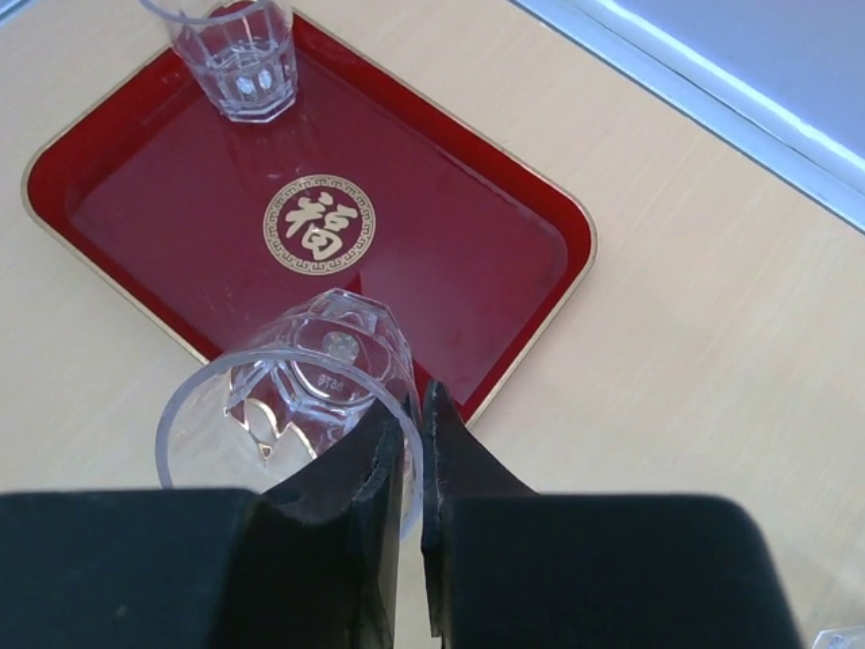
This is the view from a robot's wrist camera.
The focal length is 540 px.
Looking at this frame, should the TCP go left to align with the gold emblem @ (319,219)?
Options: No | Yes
Yes
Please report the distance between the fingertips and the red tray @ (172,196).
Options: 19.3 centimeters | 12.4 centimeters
19.3 centimeters
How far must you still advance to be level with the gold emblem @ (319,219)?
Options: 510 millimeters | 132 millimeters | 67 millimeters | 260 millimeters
132 millimeters
